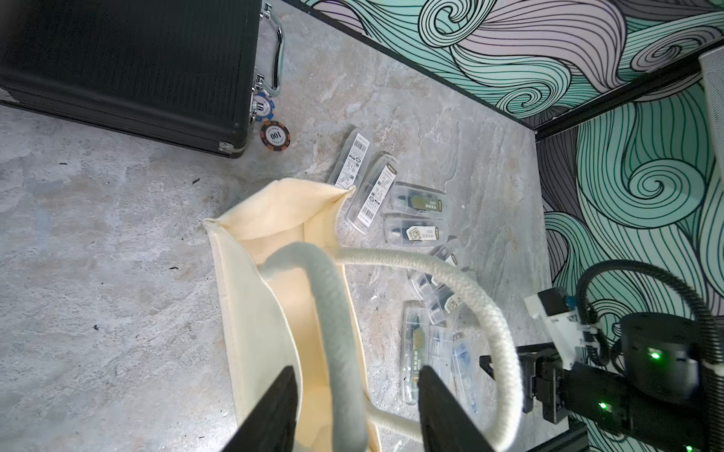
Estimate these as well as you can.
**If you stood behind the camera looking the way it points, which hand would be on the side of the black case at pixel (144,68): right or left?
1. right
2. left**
2. left

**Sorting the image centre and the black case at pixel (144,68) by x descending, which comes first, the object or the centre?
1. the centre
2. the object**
1. the centre

